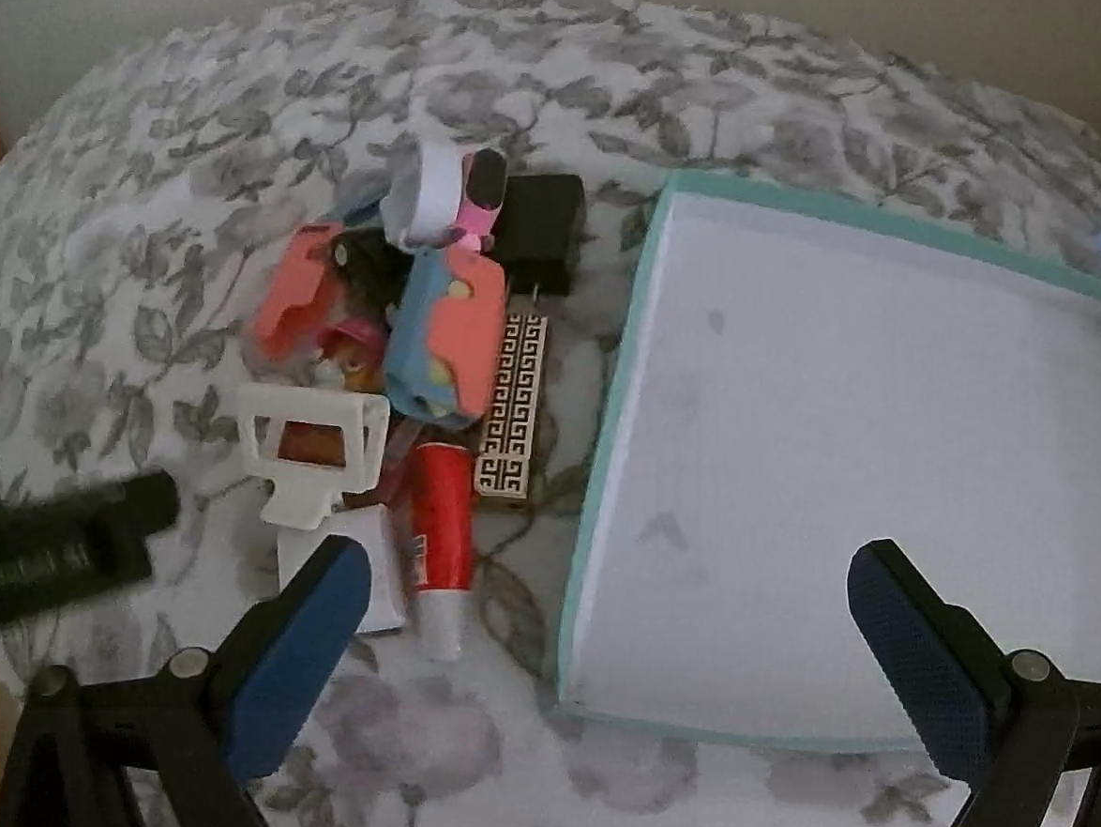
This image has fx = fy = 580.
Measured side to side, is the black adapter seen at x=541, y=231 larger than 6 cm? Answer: no
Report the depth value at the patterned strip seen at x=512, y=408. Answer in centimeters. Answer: 21.4 cm
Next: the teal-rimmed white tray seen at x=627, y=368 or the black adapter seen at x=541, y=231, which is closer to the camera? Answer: the teal-rimmed white tray
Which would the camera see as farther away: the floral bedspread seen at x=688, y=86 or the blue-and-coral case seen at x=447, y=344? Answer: the floral bedspread
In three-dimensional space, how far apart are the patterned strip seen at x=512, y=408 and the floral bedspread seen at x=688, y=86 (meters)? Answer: 0.261 m
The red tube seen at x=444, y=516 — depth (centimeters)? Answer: 18.5 cm
